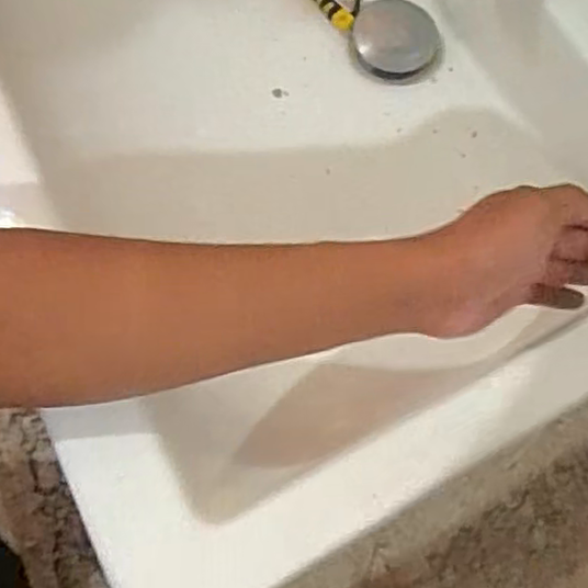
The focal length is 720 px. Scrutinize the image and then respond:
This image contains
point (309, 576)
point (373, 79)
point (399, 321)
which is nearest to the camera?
point (399, 321)

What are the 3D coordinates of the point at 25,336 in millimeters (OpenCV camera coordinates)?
(-111, 16, 316)

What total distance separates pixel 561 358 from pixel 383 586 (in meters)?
0.206

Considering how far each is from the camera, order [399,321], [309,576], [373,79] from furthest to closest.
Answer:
1. [373,79]
2. [309,576]
3. [399,321]

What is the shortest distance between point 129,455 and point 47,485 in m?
0.183

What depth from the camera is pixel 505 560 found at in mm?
480

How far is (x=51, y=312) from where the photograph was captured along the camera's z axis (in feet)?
1.035

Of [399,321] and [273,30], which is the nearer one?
[399,321]

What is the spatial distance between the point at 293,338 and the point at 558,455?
25.5 cm

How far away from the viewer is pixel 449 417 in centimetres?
35.1

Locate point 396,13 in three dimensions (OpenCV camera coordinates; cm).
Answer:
(8.1, -21.9, 53.8)

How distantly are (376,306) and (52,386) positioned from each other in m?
0.147

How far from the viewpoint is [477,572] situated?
47.9cm

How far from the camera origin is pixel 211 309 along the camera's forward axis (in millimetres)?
328

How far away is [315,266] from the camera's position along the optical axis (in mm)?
331

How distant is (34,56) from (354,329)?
319mm

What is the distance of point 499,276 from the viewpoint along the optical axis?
32.3cm

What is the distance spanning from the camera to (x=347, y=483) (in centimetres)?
34.7

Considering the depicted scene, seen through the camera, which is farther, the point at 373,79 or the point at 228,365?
the point at 373,79

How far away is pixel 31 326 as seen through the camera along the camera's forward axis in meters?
0.315

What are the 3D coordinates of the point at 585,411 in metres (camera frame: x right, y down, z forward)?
(0.205, 0.081, 0.503)

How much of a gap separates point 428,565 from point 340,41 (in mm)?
373
